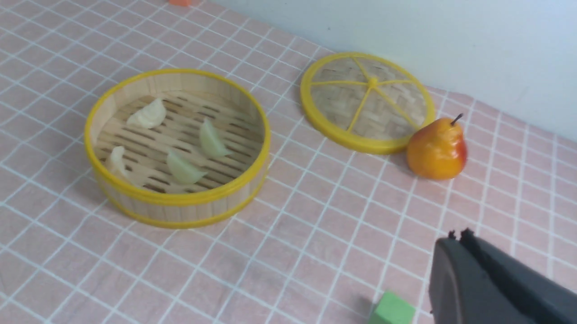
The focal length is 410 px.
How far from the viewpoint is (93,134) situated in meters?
0.501

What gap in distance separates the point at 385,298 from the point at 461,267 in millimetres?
358

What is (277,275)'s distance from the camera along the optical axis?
451 millimetres

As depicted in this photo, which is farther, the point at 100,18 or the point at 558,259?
the point at 100,18

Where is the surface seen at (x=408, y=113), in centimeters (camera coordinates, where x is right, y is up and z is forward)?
(18.6, 8.3, 63.0)

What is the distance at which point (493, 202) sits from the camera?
0.555 meters

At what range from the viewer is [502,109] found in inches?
26.52

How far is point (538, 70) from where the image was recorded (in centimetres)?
60.2

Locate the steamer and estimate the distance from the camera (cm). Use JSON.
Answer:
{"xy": [180, 198], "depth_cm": 44.1}

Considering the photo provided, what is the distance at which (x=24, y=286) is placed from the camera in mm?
414

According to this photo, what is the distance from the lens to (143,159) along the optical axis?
1.644ft

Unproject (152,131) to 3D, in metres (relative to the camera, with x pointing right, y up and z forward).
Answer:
(-0.176, 0.047, 0.534)

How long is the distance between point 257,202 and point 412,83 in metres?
0.342

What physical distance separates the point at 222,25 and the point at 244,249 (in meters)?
0.446

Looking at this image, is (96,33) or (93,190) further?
(96,33)

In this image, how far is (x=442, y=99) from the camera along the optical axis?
26.76 inches

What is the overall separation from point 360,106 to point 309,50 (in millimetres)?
167
